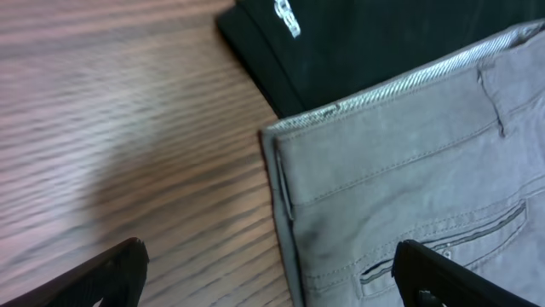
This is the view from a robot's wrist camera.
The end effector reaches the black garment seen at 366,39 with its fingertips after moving 5.6 cm right, 6.4 cm up and 10.2 cm forward.
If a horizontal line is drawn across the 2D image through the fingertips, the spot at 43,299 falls below it.
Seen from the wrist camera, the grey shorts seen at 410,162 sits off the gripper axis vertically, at 0.1 cm up.
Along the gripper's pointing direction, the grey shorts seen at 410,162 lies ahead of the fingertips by 6.8 cm.
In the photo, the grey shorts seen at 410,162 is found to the right of the gripper.
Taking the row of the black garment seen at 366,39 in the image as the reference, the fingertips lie below it.
